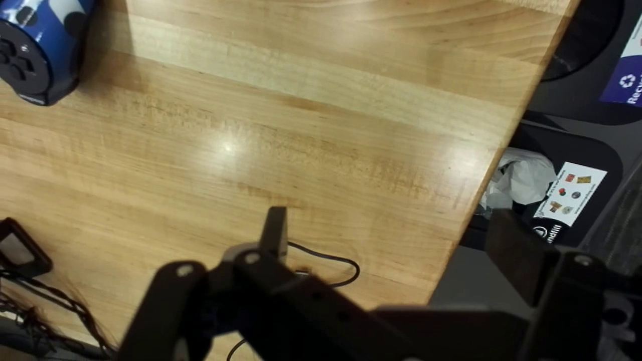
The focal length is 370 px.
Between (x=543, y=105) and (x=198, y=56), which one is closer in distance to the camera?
(x=198, y=56)

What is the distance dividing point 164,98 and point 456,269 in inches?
34.27

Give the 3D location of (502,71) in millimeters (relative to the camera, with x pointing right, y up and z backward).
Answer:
(106, 64, -215)

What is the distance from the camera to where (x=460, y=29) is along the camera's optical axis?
20.9 centimetres

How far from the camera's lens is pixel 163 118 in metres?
0.27

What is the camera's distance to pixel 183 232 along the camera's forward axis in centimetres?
32.5

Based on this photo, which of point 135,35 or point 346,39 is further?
point 135,35

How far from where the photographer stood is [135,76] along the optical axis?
262 mm

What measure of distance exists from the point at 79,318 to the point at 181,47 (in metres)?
0.34

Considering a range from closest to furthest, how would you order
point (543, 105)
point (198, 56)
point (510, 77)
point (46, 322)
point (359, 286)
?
point (510, 77) < point (198, 56) < point (359, 286) < point (46, 322) < point (543, 105)

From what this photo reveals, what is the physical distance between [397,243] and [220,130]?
0.521 feet

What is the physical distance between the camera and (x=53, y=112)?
29.1 centimetres

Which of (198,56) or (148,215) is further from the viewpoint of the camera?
(148,215)

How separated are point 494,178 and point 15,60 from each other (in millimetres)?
658

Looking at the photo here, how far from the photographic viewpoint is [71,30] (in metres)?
0.23

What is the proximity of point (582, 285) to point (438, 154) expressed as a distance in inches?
6.15

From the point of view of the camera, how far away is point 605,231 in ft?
4.34

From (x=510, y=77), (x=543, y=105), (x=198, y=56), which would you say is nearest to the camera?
(x=510, y=77)

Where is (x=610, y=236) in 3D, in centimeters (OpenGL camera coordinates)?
(104.2, -20.3, -133.0)

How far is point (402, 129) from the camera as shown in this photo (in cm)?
24.3

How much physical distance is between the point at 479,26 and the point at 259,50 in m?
0.13

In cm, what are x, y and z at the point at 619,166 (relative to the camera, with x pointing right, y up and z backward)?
(55.1, 2.6, -68.1)

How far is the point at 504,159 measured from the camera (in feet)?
1.95
